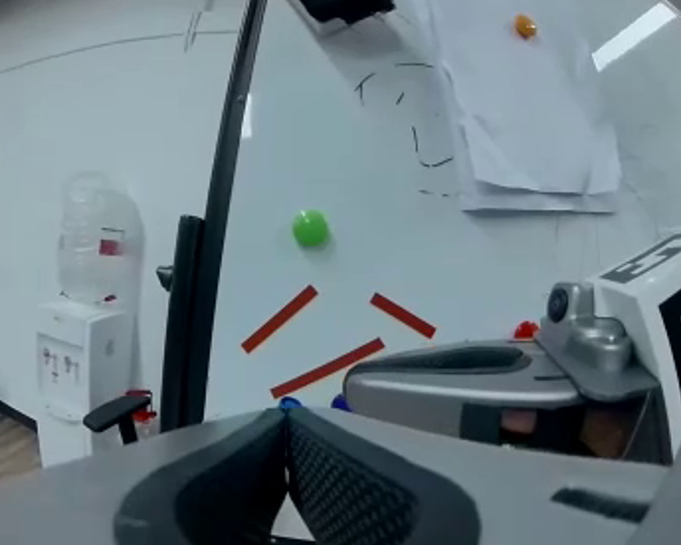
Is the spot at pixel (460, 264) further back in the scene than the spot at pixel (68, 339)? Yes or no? no
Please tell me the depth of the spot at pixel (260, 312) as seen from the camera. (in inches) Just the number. 9.6
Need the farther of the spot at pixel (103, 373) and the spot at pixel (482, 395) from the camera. spot at pixel (103, 373)
